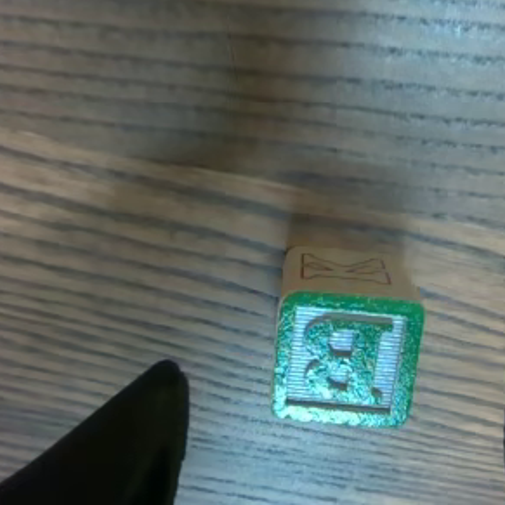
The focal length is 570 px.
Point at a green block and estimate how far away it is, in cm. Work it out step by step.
Position in the image: (349, 334)
Opposite edges: (276, 352), (415, 365)
Size in the image = sqrt((415 - 276)**2 + (365 - 352)**2) = 140 px
Actual size ~ 2.9 cm
Distance = focal length * actual size / size in the image = 570 * 2.9 / 140 = 11.8 cm
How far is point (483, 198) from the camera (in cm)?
14.2
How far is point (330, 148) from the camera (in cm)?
13.7
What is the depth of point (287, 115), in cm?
13.5
